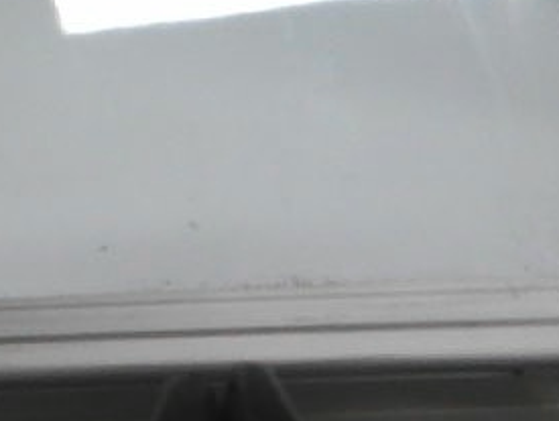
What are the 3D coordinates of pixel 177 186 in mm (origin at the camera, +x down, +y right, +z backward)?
(-6, -25, -241)

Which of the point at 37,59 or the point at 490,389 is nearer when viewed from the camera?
the point at 37,59

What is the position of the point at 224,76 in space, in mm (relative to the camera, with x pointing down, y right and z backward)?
(-34, -14, -250)

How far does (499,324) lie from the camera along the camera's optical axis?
0.749 ft

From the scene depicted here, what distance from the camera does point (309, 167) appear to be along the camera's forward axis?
242mm

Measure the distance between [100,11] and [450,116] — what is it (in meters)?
0.09

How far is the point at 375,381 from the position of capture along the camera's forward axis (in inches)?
9.26

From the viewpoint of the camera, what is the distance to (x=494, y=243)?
0.774 ft

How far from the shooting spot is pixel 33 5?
0.837ft

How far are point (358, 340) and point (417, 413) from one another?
0.229 feet

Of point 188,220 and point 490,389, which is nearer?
point 188,220

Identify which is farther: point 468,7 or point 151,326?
point 468,7

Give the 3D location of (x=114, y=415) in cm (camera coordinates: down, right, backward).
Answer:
(5.9, -4.8, -28.8)

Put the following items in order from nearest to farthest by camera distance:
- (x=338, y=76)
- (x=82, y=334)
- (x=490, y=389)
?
(x=82, y=334)
(x=338, y=76)
(x=490, y=389)

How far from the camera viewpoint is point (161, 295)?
0.763 ft

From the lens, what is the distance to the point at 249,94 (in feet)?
0.81

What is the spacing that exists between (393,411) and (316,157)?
8.5cm

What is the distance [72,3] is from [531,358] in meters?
0.14

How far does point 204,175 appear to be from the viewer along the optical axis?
0.24 metres

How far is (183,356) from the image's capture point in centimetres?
22.7

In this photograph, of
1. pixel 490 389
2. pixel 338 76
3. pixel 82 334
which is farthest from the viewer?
pixel 490 389

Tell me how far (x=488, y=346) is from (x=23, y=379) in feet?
0.35
